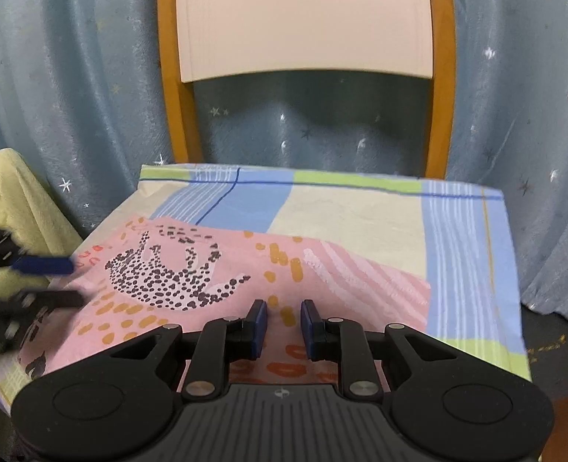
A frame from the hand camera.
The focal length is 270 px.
Hey, which is nearer the camera, the garment at (248, 286) or the surface at (474, 198)? Reply in plain English.

The garment at (248, 286) is closer.

Does the surface at (500, 247) lie farther from the camera than the blue starred curtain at (81, 105)? Reply YES or NO.

NO

In this picture, how far from the camera is the surface at (382, 245) in centimeters? Reply in plain English.

Its depth is about 23.5 cm.

Is the surface at (83, 109) more in the foreground than the surface at (289, 272)? Reply YES or NO.

NO

How far from the garment at (248, 286) is the blue starred curtain at (81, 105) in centimeters? Reply in plain English.

My estimate is 52.8 cm.

Calculate the distance from the surface at (99, 302) to the surface at (382, 245). Use centimeters. Reply in plain English.

Just about 23.4 cm.

